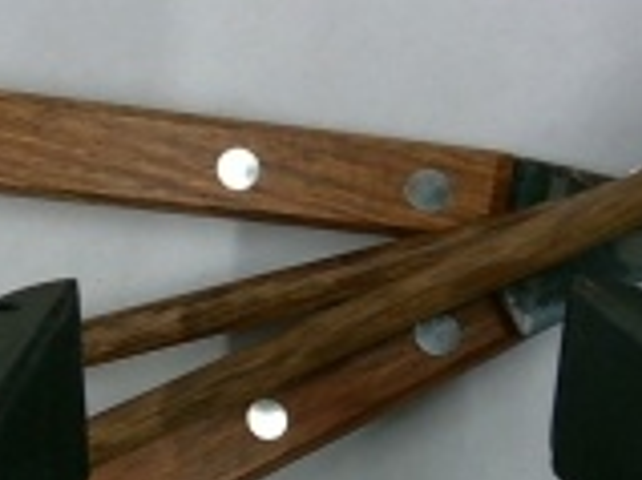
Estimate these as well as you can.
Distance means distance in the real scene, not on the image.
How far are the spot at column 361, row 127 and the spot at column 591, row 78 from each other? about 3.3 centimetres
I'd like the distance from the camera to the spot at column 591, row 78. about 12.7 centimetres
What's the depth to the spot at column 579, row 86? about 12.8 centimetres
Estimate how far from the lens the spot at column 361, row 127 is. about 13.2 centimetres
